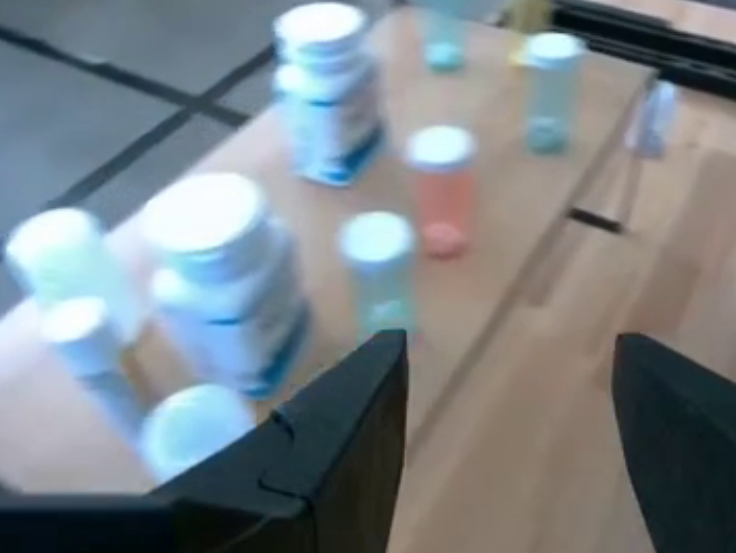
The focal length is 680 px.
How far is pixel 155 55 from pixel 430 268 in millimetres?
2356

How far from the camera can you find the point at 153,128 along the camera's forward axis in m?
2.126

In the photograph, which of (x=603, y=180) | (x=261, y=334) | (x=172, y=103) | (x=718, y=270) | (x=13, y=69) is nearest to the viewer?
(x=261, y=334)

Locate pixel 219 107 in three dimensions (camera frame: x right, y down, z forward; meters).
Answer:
(-0.452, -0.528, 2.160)

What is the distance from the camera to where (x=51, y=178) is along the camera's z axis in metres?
2.010

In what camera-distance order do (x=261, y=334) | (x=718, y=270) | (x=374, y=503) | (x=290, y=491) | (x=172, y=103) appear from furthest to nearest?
(x=172, y=103), (x=718, y=270), (x=261, y=334), (x=374, y=503), (x=290, y=491)

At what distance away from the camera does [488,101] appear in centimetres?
40.7

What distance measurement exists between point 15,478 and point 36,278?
3.03 inches

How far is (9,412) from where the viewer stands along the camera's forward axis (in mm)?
299

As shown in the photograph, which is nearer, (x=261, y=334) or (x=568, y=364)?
(x=261, y=334)

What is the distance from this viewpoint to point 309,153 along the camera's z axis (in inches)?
14.01

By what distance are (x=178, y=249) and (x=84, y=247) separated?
0.209 feet

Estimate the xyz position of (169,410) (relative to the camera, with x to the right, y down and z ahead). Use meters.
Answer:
(-0.061, 0.041, 0.223)

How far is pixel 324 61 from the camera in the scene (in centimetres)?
31.8

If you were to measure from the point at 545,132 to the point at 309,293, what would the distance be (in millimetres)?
158

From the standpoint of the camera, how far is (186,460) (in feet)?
0.697

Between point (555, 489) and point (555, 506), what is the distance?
1.0 cm

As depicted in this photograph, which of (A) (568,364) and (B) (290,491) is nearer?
(B) (290,491)

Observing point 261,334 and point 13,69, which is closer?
point 261,334

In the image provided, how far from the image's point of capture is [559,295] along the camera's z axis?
19.16 inches

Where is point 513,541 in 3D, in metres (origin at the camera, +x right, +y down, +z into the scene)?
(0.082, 0.148, 0.376)

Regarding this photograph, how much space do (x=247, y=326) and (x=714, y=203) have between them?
439 mm

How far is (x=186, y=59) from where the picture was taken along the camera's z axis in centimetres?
237.8
